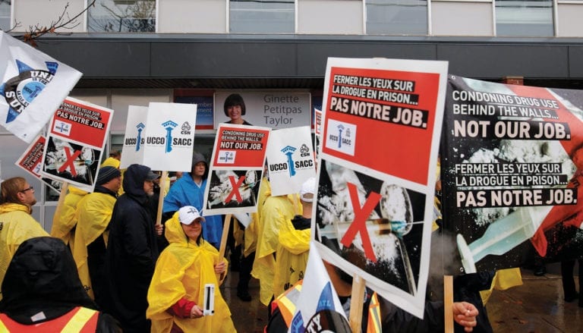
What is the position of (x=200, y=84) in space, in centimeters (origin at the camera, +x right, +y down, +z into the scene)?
(-190, -171, 1036)

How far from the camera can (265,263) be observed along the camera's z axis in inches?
223

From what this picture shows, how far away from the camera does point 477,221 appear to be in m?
2.52

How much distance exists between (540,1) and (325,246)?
11030 mm

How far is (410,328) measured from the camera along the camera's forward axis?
2785mm

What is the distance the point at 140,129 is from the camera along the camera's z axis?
21.6 ft

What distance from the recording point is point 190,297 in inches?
157

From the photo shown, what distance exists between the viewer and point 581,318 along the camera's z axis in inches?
257

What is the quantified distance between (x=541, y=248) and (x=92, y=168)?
15.5 ft

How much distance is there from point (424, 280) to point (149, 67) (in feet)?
28.2

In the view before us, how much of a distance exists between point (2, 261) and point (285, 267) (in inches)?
98.0

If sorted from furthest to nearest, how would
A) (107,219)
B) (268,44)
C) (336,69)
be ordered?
(268,44), (107,219), (336,69)

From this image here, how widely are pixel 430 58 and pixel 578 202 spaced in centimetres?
698

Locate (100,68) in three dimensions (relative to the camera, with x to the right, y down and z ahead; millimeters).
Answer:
(-3623, -1858, 9406)

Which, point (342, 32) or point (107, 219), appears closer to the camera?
point (107, 219)

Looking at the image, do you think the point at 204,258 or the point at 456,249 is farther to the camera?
the point at 204,258

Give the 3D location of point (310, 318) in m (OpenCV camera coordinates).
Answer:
(0.08, 0.63, 2.04)

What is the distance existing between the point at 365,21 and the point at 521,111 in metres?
8.58

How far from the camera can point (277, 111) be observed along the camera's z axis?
10.9 m

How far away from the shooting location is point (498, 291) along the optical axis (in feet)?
25.6

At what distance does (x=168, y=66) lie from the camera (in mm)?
9438

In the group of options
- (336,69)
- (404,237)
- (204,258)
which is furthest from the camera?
(204,258)

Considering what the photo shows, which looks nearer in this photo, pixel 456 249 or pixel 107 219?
pixel 456 249
